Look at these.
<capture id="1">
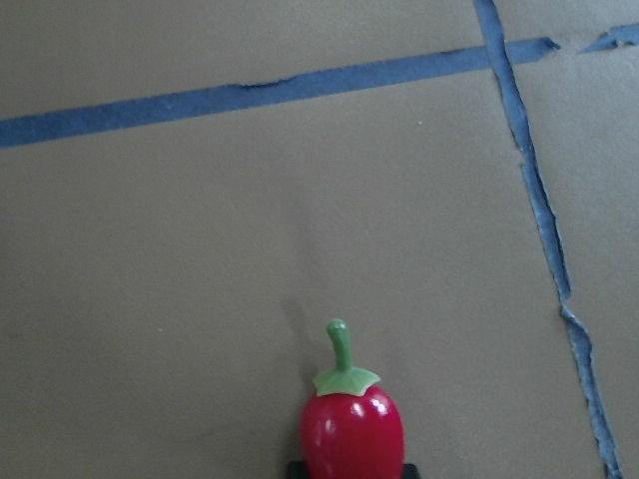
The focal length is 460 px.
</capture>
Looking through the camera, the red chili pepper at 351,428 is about 139 mm away.
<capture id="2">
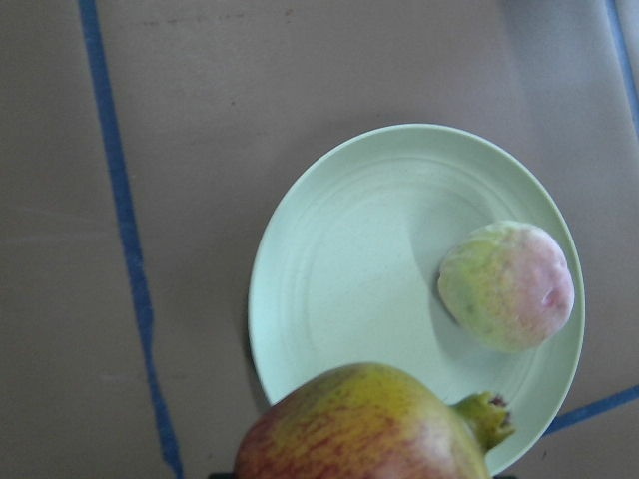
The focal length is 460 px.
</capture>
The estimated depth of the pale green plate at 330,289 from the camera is 297 mm.
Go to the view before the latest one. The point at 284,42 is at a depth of 178 mm.
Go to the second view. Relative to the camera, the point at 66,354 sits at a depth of 262 mm.
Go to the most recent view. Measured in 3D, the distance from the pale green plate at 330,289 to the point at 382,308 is 38 mm.
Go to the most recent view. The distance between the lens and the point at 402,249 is 312 mm.
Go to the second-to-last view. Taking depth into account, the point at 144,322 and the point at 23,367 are 39 mm apart.
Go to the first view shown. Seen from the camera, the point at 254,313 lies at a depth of 163 mm.
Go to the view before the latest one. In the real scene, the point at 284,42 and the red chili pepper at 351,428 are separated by 140 mm, point to point.
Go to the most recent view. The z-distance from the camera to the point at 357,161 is 297 mm.
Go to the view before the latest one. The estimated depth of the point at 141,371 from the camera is 155 mm.
